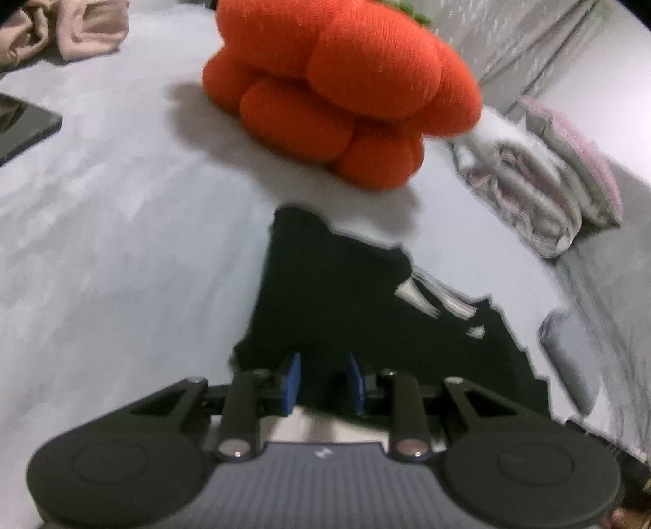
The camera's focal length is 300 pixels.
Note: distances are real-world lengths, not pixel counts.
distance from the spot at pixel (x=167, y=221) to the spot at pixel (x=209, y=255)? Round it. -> approximately 0.04 m
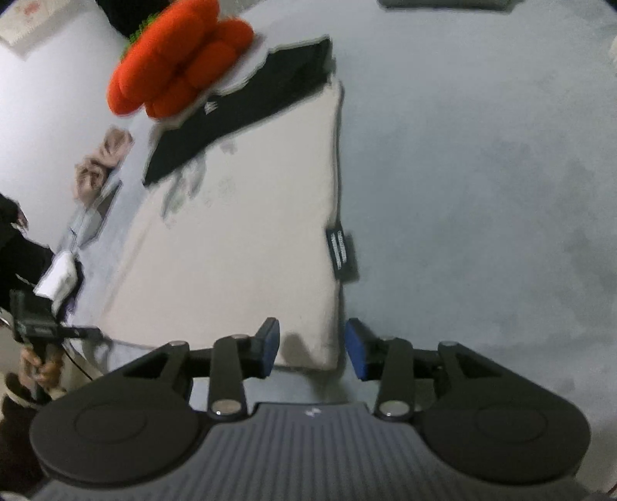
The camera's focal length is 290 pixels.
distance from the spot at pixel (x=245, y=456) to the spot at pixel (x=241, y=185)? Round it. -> approximately 0.26 m
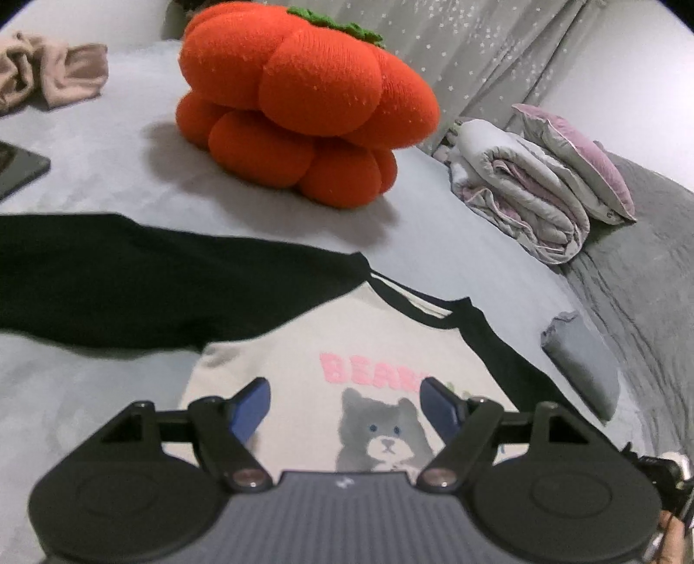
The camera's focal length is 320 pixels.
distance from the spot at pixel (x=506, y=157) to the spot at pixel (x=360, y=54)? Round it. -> approximately 0.75 m
